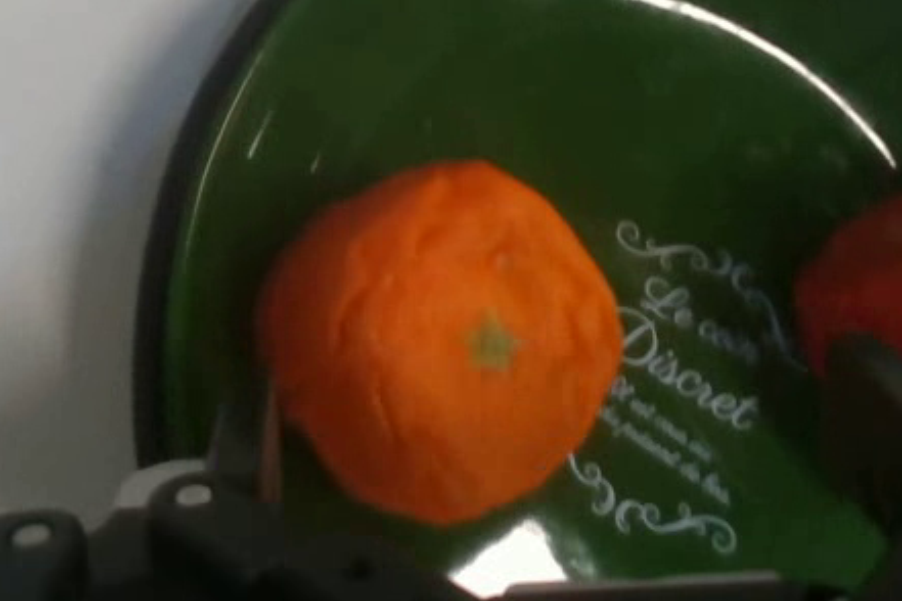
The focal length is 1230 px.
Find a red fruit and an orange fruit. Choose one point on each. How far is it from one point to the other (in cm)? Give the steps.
Red fruit: pixel (886, 283), depth ≈ 23.8 cm
Orange fruit: pixel (444, 336), depth ≈ 20.5 cm
Difference across the image ≈ 8.7 cm
Depth difference = 23.8 - 20.5 = 3.3 cm
Distance = √(difference across the image² + depth difference²) = √(8.7² + 3.3²) = 9.3 cm
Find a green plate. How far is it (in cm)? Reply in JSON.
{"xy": [338, 52], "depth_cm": 24.8}
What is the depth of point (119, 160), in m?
0.24
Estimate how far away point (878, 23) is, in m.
0.28
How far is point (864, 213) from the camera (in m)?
0.28
